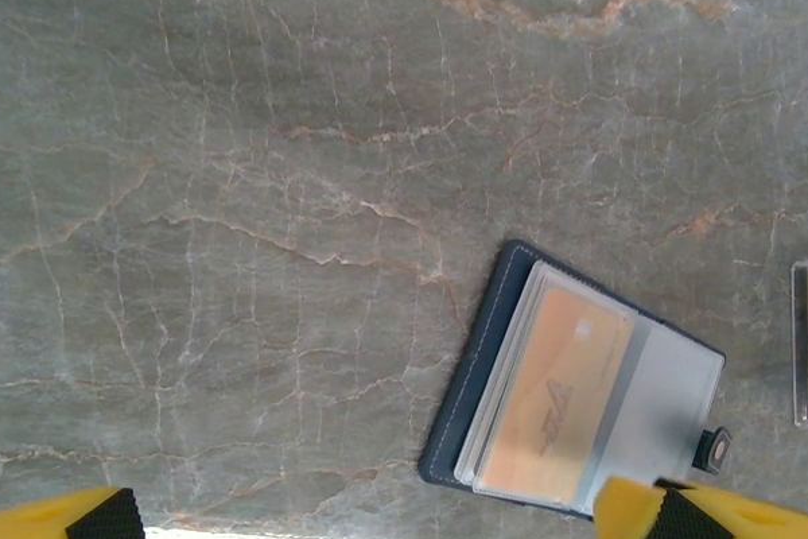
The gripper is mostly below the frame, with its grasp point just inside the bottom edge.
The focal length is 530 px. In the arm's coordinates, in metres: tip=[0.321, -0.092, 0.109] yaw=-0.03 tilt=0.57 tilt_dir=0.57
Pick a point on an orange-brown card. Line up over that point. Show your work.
Orange-brown card: at (539, 448)
Going straight down, the gripper lands at: (263, 385)
Offset right in the image ≈ 0.112 m
Offset up in the image ≈ -0.039 m
Image right, in the arm's axes = (cos(yaw), sin(yaw)) = (cos(-0.03), sin(-0.03)) = (1.000, -0.030)
Image up, in the arm's axes = (-sin(yaw), cos(yaw)) = (0.030, 1.000)
Move = offset right × image right + offset up × image up = 0.112 × (1.000, -0.030) + (-0.039) × (0.030, 1.000) = (0.111, -0.042) m
New position = tip + move = (0.321, -0.092) + (0.111, -0.042) = (0.432, -0.134) m
Distance to move = √(0.111² + (-0.042)²) = 0.119 m
Lined up already (within 0.02 m)? 0.119 ≥ 0.02, so no
